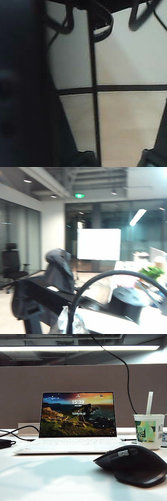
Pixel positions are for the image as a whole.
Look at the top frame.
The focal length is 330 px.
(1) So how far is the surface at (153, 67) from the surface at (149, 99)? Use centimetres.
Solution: 25.1
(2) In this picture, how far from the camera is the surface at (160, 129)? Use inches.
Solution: 18.9
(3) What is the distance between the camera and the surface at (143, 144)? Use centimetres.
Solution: 195.9
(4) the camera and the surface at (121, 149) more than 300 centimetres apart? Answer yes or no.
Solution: no
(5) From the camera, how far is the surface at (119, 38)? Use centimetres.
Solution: 239.1
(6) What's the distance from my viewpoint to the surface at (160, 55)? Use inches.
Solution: 98.2
